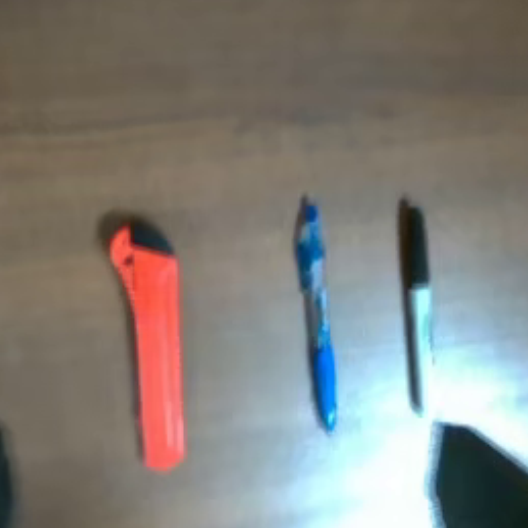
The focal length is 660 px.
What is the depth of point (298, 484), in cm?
41.8
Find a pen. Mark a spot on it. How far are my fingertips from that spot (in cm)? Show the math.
Where the fingertips would meet: pixel (225, 454), depth ≈ 9.5 cm
Pen: pixel (310, 223), depth ≈ 40.8 cm
Forward = object depth - fingertip depth = 40.8 - 9.5 = 31.3 cm
Right of the fingertips ≈ 5.2 cm
Down from the fingertips ≈ -2.8 cm
Total distance = √(forward² + right² + down²) = √(31.3² + 5.2² + (-2.8)²) = 31.9 cm
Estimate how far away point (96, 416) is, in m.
0.397
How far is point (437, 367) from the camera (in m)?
0.429
